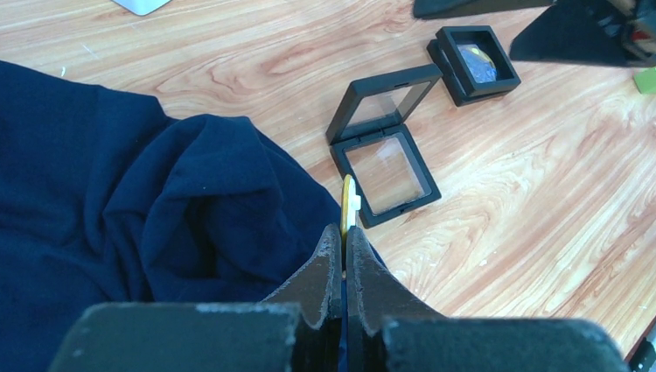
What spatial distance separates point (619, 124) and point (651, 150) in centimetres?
4.8

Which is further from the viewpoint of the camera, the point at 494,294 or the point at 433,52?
the point at 433,52

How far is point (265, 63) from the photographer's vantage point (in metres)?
0.306

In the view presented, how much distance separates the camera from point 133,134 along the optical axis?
0.757ft

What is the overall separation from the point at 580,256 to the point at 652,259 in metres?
0.094

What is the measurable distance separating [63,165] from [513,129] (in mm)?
362

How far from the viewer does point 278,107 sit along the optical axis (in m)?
0.296

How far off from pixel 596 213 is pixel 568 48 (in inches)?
8.13

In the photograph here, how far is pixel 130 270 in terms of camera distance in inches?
8.29

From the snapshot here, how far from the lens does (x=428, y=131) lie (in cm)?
32.8

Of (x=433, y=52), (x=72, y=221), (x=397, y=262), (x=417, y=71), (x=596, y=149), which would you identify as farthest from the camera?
(x=596, y=149)

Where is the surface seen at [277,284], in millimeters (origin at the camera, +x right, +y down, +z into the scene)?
(-29, 57, 221)

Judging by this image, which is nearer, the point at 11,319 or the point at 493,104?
the point at 11,319

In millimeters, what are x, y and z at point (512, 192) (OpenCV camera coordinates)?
(167, 5, 330)

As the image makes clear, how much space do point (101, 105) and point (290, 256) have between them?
0.487ft

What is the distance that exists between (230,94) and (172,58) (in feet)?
0.160

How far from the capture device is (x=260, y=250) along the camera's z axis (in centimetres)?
21.2

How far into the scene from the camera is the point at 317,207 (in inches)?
9.72

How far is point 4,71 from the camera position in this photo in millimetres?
241

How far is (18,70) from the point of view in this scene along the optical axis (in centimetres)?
24.3

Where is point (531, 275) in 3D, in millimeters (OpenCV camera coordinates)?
(171, 75, 306)

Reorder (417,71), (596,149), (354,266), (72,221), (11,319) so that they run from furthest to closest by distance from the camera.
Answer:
(596,149)
(417,71)
(72,221)
(11,319)
(354,266)
